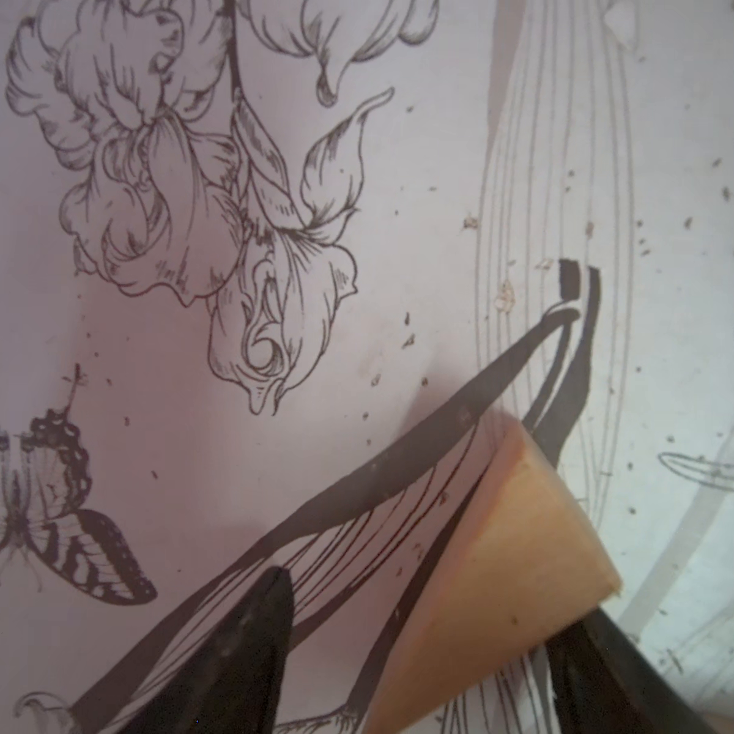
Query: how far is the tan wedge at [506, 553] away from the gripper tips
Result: 3.4 cm.
